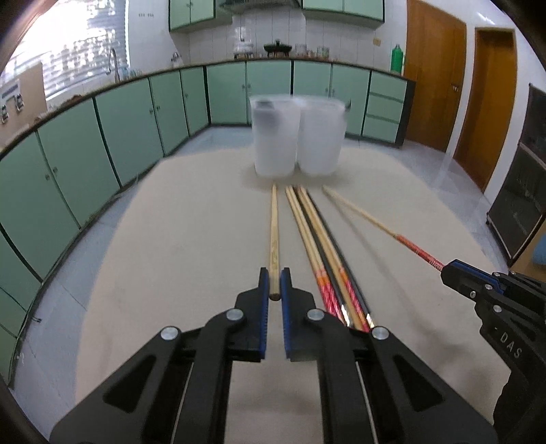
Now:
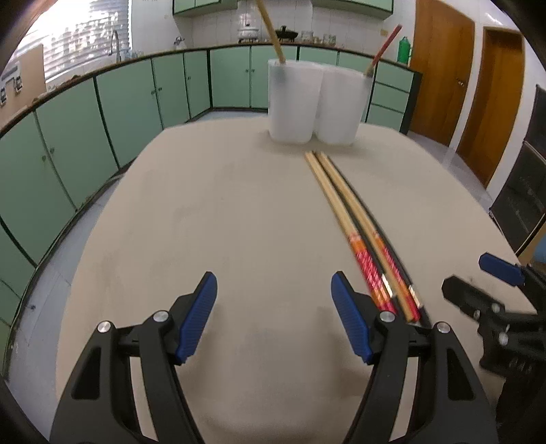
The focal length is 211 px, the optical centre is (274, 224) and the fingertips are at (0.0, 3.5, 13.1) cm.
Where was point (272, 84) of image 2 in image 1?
[255, 124]
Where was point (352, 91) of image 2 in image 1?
[331, 125]
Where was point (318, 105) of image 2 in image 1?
[298, 139]
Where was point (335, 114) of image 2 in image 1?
[315, 147]
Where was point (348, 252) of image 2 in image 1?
[314, 285]
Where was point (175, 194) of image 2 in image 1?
[170, 232]
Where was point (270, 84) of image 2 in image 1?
[253, 123]
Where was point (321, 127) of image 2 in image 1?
[303, 159]
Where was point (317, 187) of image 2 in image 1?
[293, 223]
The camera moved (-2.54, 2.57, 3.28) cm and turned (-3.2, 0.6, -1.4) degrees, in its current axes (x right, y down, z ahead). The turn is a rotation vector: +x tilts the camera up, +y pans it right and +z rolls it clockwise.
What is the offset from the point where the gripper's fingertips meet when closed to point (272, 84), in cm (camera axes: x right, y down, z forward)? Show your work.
In image 1: (255, 124)
Lens distortion: too large to triangulate
Estimated depth ≈ 23.2 cm
Right of the camera ≈ -0.3 cm
Down from the camera ≈ -18.3 cm
Offset = (right, down, depth) − fingertips = (-0.3, -18.3, 23.2) − (0.0, 3.5, 13.1) = (-0.3, -21.8, 10.1) cm
Between the fingers? no
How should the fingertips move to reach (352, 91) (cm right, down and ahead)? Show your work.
In image 1: (331, 125)
Lens distortion: too large to triangulate
Estimated depth ≈ 23.2 cm
Right of the camera ≈ 10.7 cm
Down from the camera ≈ -18.2 cm
Offset = (right, down, depth) − fingertips = (10.7, -18.2, 23.2) − (0.0, 3.5, 13.1) = (10.7, -21.7, 10.1) cm
Between the fingers? no
